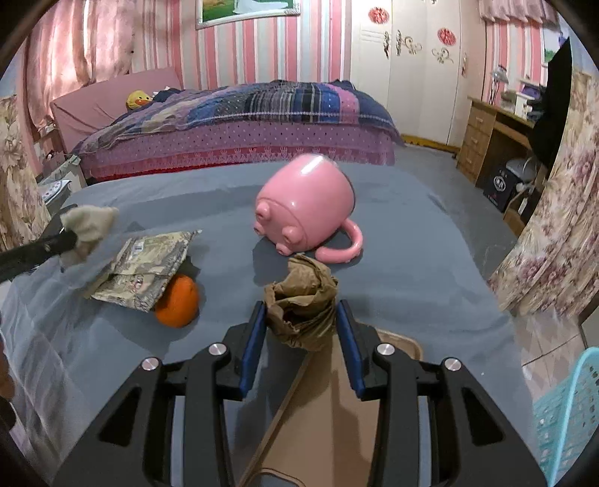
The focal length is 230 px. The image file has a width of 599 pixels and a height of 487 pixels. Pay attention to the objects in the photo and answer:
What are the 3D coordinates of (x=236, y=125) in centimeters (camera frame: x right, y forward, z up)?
(-29.9, 94.5, 56.1)

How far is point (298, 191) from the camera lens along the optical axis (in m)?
0.18

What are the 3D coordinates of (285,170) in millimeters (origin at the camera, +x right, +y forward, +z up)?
(-13, 192, 65)

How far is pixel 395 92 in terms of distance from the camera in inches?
71.46

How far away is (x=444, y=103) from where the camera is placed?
1.77 meters

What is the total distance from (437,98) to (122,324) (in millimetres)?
2793

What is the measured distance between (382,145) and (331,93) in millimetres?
375

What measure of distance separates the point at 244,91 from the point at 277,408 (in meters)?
1.48

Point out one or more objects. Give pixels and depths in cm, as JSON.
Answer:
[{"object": "round orange fruit", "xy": [178, 302], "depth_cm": 14.6}, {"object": "tan cardboard box", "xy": [330, 405], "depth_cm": 11.3}, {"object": "pink pig-shaped ceramic mug", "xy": [305, 204], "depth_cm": 17.7}]

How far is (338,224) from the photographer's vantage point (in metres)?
0.20

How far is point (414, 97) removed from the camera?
1.81 m

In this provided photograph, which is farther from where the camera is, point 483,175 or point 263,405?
point 483,175

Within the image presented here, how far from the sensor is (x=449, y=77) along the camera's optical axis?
1.55 m

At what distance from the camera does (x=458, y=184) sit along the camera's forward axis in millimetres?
1487

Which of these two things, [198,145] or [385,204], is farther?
[198,145]

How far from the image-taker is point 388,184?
295 mm

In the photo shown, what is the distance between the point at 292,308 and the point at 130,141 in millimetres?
1436

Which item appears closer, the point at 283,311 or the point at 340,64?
the point at 283,311
